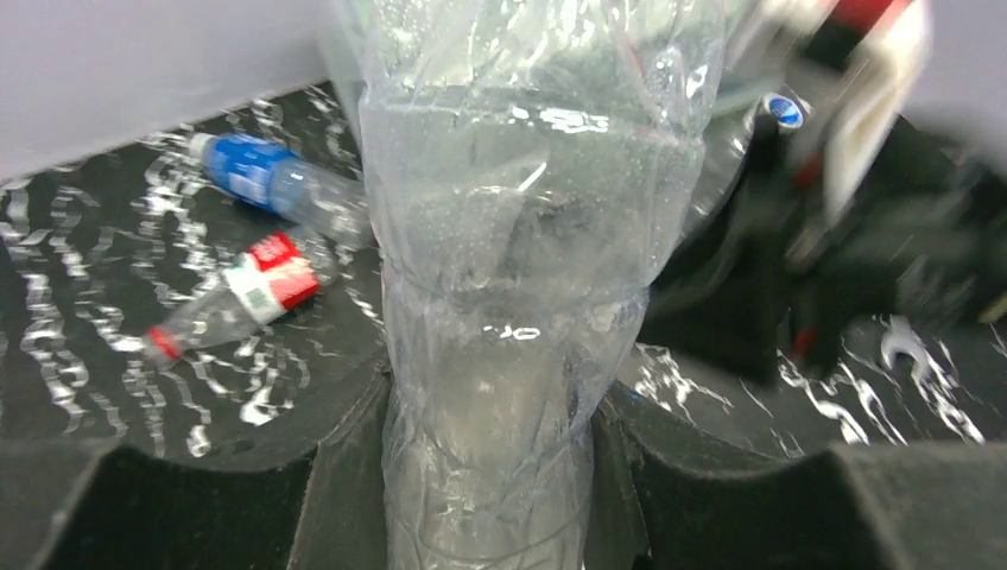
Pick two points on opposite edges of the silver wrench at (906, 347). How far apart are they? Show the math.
Real span: about 4.8 cm
Edges: (881, 339), (927, 354)
Apparent span = sqrt((927 - 881)^2 + (354 - 339)^2) = 48 px
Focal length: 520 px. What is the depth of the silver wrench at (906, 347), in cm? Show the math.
Distance = focal length * real span / apparent span = 520 * 4.8 / 48 = 52.0 cm
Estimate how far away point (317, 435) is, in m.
0.080
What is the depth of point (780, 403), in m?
0.485
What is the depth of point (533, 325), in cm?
8.1
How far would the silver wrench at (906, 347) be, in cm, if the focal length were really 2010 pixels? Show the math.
Distance = focal length * real span / apparent span = 2010 * 4.8 / 48 = 201.0 cm
